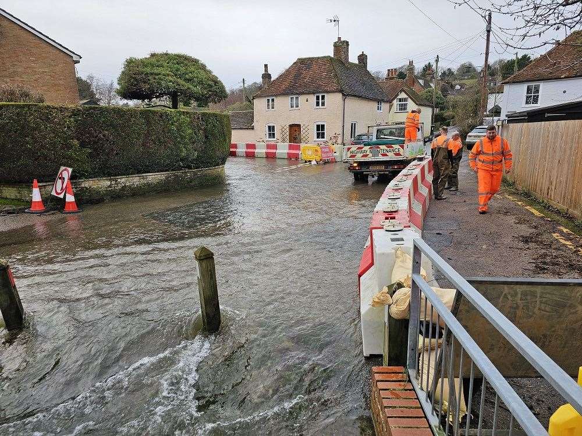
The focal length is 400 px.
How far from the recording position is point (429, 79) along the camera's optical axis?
72.1 metres

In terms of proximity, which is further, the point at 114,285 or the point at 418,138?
the point at 418,138

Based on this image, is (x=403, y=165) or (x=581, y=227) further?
(x=403, y=165)

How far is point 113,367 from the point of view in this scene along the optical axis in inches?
155

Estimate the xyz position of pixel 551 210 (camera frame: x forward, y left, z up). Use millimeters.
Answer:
(8992, -5909, 178)

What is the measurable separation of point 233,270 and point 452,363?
4622 millimetres

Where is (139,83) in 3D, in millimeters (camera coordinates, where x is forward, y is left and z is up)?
(18031, 6897, 6130)

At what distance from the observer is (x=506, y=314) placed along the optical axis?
268 cm

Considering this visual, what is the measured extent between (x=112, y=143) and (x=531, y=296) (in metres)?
12.6

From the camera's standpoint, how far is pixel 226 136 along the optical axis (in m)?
17.4

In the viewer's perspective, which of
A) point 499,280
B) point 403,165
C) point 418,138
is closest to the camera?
point 499,280

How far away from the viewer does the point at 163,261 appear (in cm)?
676

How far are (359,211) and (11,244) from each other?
7.68 meters

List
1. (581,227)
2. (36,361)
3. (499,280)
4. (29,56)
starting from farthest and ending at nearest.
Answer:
1. (29,56)
2. (581,227)
3. (36,361)
4. (499,280)

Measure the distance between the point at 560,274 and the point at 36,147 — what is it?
40.2ft

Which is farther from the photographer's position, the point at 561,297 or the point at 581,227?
the point at 581,227

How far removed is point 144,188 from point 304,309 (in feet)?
34.5

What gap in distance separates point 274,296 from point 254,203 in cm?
644

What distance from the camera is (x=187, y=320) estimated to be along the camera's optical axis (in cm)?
470

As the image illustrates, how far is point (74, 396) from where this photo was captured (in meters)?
3.53

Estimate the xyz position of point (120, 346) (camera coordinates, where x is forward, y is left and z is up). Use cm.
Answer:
(427, 184, -138)

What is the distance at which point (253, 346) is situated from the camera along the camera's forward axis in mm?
4086

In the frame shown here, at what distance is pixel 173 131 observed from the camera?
14.4 meters
